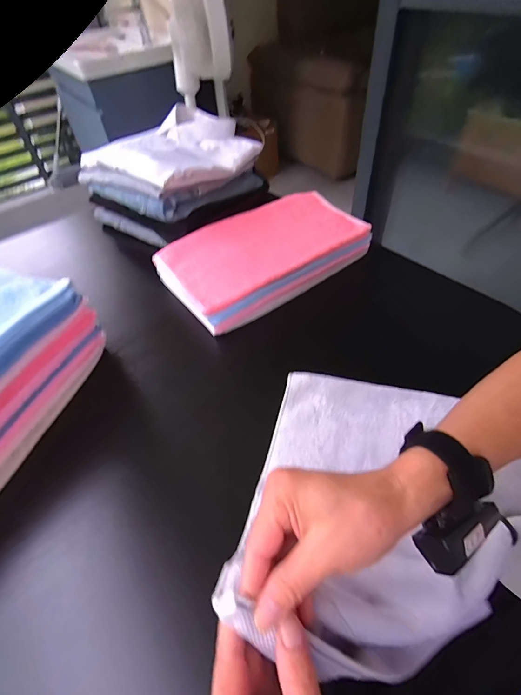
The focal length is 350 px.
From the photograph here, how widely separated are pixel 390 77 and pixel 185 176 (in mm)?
713

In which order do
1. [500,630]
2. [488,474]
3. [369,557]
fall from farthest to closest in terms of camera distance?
[500,630] > [488,474] > [369,557]

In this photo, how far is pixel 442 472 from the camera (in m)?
0.247

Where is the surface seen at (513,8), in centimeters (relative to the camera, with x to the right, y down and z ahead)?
(53.5, -71.8, 74.4)

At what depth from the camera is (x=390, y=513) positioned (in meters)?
0.226

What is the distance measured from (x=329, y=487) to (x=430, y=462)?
3.03 inches

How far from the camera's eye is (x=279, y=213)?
0.642m

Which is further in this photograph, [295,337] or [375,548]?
[295,337]

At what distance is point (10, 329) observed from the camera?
38.3 centimetres

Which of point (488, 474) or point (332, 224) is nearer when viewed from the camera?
point (488, 474)

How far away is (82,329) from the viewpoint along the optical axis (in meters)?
0.468

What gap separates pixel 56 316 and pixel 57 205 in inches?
87.97

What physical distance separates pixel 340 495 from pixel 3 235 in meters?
2.606

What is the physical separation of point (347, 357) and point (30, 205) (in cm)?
232.7

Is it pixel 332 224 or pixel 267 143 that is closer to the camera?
pixel 332 224

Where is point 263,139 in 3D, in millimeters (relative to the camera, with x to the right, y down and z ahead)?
(18, -1263, 2133)

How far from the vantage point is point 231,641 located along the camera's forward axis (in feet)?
0.739

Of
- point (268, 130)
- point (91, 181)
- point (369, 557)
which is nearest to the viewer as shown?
point (369, 557)

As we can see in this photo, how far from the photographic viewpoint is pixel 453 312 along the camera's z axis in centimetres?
58.9

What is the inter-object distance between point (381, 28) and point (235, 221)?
2.312ft

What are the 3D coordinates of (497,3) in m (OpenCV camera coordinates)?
(0.502, -0.729, 0.745)

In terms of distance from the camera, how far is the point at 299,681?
0.208m

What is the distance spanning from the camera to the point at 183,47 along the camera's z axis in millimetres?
1277
